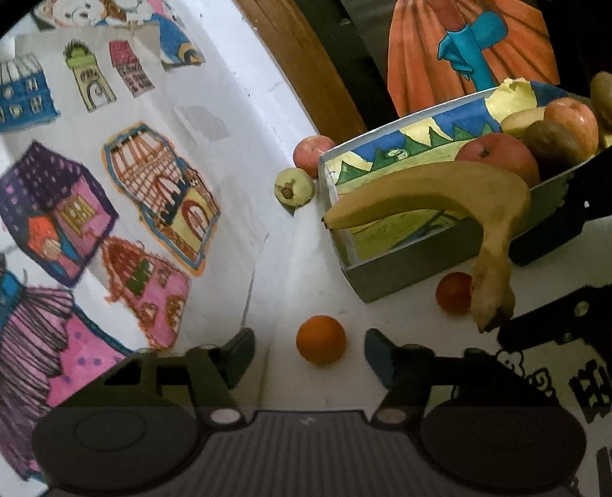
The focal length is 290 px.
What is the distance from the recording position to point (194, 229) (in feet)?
0.577

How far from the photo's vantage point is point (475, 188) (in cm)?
12.1

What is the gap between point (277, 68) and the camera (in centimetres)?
37.5

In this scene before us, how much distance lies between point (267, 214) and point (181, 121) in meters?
0.143

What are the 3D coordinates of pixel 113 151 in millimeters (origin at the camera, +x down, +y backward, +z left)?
(-68, -129, 116)

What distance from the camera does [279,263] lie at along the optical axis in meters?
0.283

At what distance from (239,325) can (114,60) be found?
0.230 metres

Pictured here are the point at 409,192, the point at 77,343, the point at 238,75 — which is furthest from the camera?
the point at 238,75

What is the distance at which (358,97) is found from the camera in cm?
58.3

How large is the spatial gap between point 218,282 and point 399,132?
32.2cm

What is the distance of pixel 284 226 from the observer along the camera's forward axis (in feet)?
1.108

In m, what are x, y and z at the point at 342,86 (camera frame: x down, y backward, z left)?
(-0.290, -0.388, -0.054)

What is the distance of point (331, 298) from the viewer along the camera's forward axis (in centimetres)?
21.9

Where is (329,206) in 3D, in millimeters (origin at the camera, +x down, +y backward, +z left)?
(-58, -271, -20)

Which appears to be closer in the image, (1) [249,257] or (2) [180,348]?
(2) [180,348]

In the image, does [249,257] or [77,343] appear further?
[249,257]

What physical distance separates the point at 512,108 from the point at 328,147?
0.963 ft

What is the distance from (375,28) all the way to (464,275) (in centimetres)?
63.5

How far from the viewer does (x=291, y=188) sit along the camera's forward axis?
1.123ft

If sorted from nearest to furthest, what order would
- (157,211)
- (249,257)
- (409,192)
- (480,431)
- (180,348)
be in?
(480,431) → (180,348) → (157,211) → (409,192) → (249,257)

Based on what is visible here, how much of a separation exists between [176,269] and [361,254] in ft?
0.487

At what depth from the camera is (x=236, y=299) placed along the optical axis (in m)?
0.196

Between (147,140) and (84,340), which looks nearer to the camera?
(84,340)
